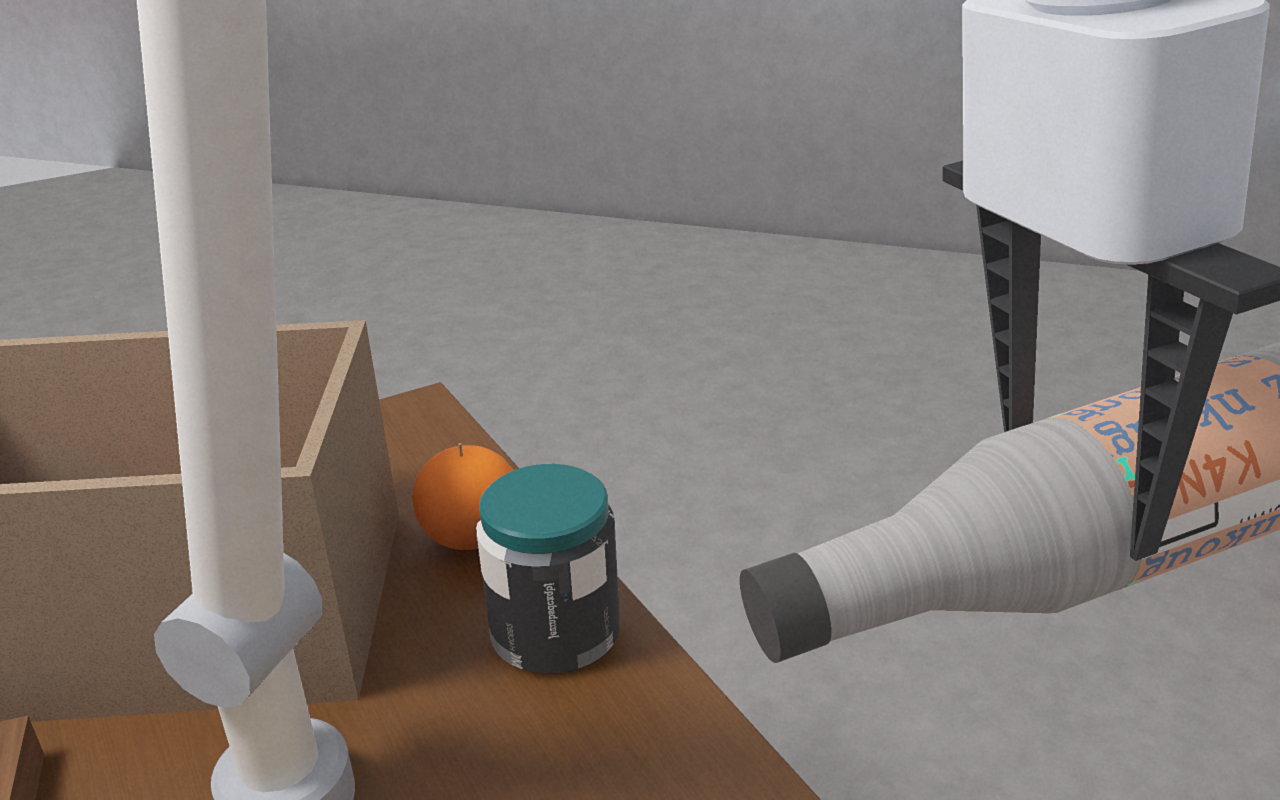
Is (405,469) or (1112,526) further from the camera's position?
(405,469)

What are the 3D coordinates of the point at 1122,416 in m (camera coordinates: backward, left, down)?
(-0.355, -0.155, 0.005)

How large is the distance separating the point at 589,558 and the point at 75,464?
417 mm

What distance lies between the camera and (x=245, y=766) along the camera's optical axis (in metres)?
0.59

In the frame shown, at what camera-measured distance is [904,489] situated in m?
2.44

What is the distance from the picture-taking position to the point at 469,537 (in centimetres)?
79.8

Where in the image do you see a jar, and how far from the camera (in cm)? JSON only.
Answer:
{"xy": [549, 567], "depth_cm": 66.5}

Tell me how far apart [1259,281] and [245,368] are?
1.207 feet

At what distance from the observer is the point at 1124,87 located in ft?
0.86

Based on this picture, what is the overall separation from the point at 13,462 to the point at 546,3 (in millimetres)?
3160

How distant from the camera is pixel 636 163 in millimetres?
3831

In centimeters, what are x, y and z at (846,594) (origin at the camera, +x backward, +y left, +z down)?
(-33.4, -6.2, 5.9)

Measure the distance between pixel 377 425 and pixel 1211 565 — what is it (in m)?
1.93

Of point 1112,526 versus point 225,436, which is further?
point 225,436

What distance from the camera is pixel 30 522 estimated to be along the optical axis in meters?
0.62

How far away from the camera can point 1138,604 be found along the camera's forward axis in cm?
208.9

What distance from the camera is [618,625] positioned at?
73.5cm

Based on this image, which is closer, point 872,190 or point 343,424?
point 343,424
